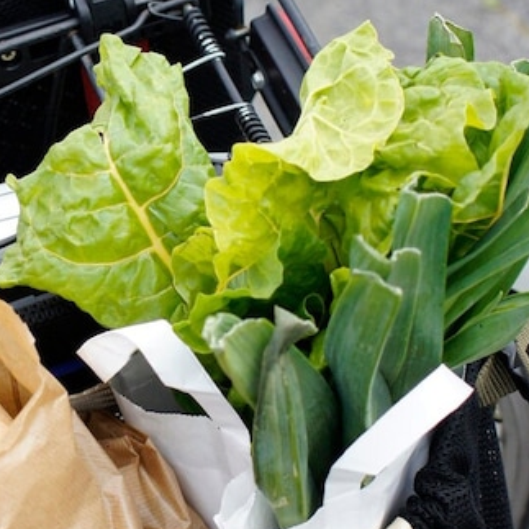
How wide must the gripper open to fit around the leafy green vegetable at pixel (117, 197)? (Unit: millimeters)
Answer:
143 millimeters
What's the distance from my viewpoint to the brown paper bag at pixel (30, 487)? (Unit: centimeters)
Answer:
111.3 centimeters
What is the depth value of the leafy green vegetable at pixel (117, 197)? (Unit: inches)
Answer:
46.4 inches
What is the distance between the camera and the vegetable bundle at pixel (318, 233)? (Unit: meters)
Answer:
1.170 meters
